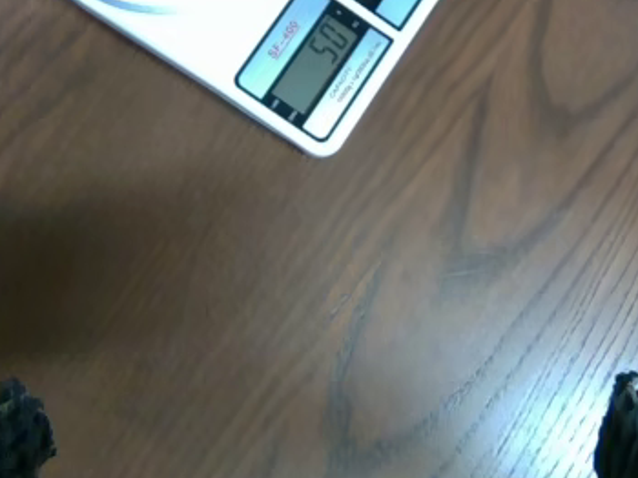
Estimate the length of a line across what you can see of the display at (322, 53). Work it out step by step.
Real span ≈ 5.1 cm
Opposite edges: (288, 103), (343, 24)
Span in pixels = sqrt((343 - 288)^2 + (103 - 24)^2) = 96 px
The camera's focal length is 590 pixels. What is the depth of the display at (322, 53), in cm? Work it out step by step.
Distance = focal length * real span / span in pixels = 590 * 5.1 / 96 = 31.3 cm
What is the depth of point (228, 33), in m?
0.296
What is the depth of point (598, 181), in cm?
31.7
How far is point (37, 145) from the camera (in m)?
0.305
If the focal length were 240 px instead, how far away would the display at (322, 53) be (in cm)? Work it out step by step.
Distance = focal length * real span / span in pixels = 240 * 5.1 / 96 = 12.8 cm
